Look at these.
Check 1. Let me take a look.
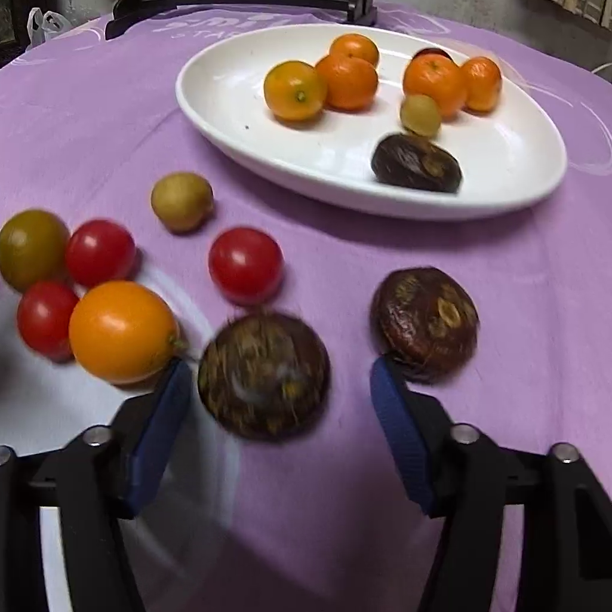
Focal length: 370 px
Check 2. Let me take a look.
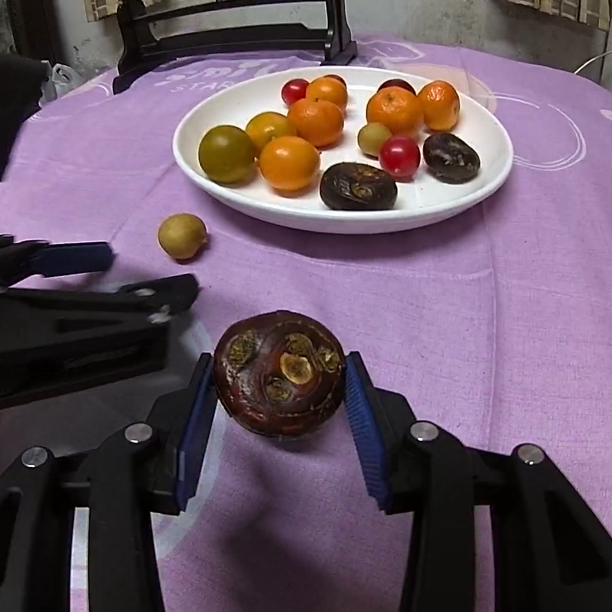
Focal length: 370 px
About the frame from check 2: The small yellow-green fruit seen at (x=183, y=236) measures 2.9 centimetres across.
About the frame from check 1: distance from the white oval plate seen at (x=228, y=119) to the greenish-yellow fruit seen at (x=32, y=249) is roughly 13.9 centimetres
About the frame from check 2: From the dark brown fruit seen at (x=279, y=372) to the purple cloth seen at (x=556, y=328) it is 14.4 centimetres.
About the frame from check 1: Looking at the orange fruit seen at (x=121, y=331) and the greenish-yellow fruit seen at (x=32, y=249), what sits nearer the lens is the orange fruit.
